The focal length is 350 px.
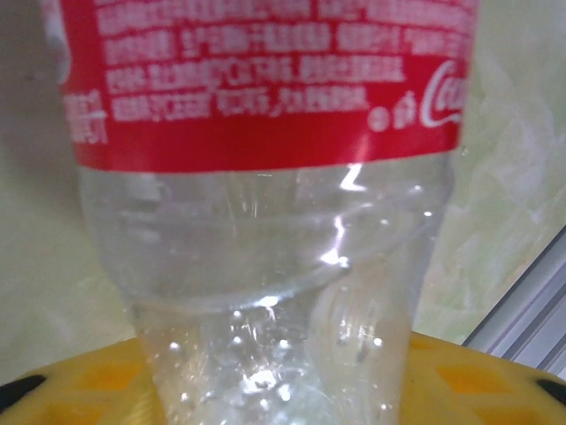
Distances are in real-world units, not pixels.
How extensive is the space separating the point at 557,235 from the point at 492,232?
4.5 cm

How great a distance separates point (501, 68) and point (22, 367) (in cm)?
16.7

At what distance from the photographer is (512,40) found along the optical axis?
114mm

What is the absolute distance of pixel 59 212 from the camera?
0.263 ft

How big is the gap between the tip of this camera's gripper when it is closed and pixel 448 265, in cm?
7.2

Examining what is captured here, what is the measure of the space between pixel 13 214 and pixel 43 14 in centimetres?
4.3

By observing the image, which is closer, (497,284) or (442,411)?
(442,411)

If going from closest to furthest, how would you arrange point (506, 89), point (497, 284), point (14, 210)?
1. point (14, 210)
2. point (506, 89)
3. point (497, 284)

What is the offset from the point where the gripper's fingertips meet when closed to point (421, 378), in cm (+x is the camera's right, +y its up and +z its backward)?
(2.5, -0.1, 3.1)

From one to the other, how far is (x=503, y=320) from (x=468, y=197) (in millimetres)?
70

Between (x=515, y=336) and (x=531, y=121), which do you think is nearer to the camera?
(x=531, y=121)

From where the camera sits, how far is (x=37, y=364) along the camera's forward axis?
0.09 m

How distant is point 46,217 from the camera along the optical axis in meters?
0.08

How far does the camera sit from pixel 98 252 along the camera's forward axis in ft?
0.28

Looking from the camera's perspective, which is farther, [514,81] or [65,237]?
[514,81]

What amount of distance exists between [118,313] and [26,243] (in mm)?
28

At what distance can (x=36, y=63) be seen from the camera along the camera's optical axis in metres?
0.07

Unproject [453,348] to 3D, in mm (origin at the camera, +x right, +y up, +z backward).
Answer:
(37, -29, -75)

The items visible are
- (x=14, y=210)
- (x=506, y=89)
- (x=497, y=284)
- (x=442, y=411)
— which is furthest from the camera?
(x=497, y=284)

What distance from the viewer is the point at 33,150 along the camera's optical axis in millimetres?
76

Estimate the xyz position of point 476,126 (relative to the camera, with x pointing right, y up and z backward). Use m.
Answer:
(0.066, 0.029, -0.118)

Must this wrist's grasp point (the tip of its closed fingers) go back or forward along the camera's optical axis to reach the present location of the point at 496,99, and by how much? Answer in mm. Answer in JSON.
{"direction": "forward", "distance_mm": 23}

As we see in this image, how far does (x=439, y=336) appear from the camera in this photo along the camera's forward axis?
0.461 feet

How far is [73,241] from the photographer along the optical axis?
83mm

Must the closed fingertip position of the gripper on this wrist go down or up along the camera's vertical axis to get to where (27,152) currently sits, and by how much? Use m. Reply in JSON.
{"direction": "up", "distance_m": 0.043}

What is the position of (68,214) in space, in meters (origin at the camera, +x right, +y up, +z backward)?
(-0.051, -0.001, -0.081)
